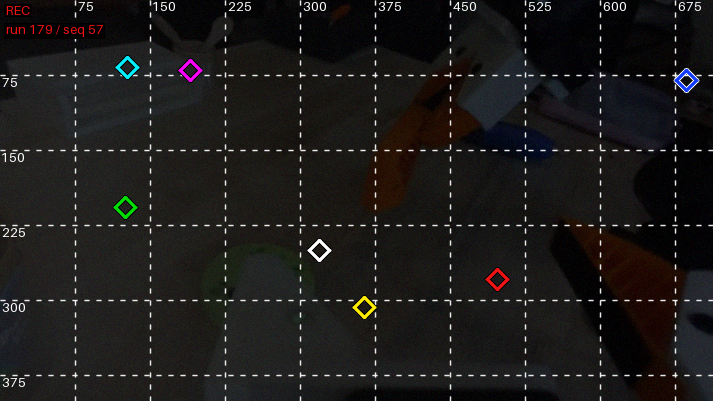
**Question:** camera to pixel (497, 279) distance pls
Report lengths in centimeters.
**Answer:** Around 44.0 cm

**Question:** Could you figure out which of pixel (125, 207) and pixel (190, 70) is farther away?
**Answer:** Pixel (190, 70)

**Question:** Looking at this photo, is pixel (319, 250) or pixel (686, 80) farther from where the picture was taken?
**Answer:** Pixel (686, 80)

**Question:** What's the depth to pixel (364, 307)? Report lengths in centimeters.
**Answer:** Around 37.8 cm

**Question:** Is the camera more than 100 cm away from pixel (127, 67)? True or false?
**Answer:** False

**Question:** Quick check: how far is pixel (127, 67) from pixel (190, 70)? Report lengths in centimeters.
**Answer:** Around 8.1 cm

